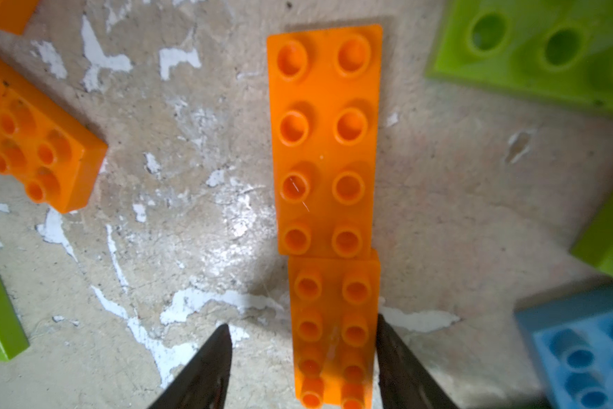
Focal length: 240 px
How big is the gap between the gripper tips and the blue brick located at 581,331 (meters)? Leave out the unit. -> 0.091
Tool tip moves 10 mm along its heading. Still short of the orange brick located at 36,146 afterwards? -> yes
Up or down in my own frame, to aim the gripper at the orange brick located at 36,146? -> up
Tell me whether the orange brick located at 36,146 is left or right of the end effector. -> left
